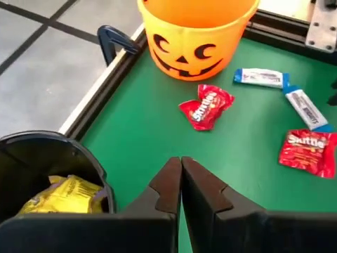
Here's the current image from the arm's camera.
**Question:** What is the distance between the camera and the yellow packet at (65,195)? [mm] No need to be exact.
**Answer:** 258 millimeters from the camera.

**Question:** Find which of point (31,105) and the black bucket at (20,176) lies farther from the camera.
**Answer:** Point (31,105) sits farther back.

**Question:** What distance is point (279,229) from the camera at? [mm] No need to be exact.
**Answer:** It's roughly 36 millimeters from the lens.

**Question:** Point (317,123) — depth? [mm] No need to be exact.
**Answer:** 367 millimeters from the camera.

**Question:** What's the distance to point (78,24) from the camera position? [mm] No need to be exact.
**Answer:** I'd say 1747 millimeters.

